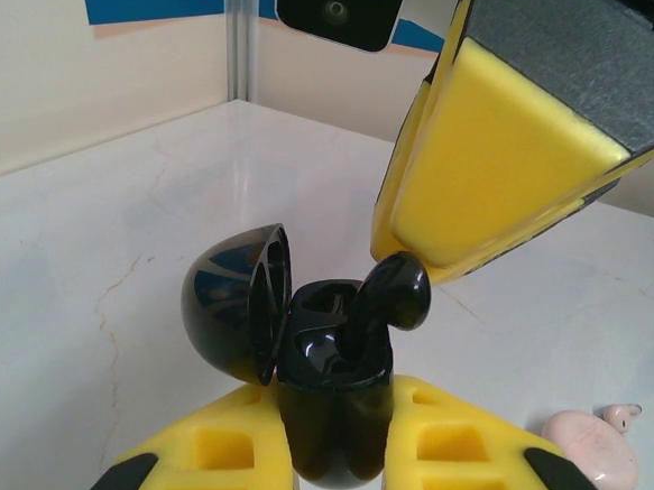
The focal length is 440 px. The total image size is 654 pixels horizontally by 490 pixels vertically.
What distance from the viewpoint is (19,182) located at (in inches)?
17.78

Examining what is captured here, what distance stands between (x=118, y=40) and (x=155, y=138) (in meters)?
0.133

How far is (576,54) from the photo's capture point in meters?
0.077

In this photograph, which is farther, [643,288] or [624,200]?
[624,200]

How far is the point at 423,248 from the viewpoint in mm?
89

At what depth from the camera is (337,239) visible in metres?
0.423

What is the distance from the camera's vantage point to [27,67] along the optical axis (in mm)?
483

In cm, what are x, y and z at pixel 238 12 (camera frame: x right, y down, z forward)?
(-14.7, -38.4, 72.3)

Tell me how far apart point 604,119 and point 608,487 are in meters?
0.235

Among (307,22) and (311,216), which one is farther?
(311,216)

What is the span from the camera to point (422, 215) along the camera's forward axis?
3.40 inches

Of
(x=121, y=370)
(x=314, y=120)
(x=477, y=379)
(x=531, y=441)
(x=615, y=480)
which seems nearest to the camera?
(x=531, y=441)

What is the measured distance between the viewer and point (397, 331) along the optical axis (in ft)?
1.077

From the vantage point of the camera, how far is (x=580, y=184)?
0.073 metres

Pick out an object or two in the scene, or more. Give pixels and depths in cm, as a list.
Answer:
- black charging case (333, 388): 7.1 cm
- black earbud (392, 292): 8.0 cm

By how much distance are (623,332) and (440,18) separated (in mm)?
323

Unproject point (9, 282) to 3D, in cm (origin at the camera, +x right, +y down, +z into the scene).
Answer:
(-23.7, 2.8, 33.0)

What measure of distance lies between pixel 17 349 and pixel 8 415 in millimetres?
51
